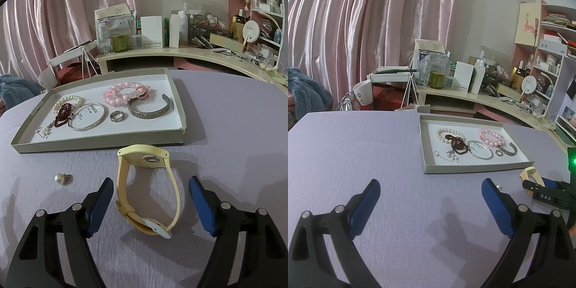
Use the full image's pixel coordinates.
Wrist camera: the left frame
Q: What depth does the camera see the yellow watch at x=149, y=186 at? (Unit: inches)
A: Around 5.2 inches
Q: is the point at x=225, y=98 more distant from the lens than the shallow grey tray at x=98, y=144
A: Yes
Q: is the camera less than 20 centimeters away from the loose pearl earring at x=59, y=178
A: Yes
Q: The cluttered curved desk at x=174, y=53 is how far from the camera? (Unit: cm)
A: Around 50.8 centimeters
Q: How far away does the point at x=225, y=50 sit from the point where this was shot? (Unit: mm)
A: Around 544 millimeters
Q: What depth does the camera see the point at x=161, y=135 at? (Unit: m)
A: Around 0.143 meters
